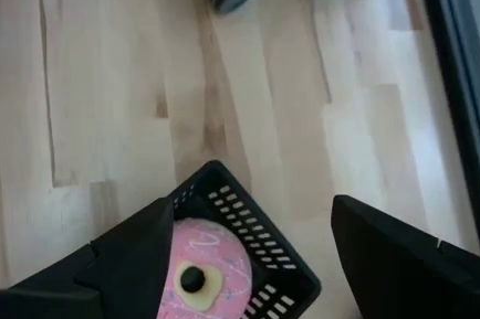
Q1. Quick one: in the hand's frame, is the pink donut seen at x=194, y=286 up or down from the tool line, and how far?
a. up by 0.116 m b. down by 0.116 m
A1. b

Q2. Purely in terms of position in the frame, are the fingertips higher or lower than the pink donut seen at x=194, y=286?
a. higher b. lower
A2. a

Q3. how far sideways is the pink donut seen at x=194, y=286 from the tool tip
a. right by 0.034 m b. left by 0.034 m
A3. b

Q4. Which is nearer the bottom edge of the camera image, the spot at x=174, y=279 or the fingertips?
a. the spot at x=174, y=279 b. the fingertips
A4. a

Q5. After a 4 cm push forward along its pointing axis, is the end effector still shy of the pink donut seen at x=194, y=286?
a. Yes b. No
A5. a

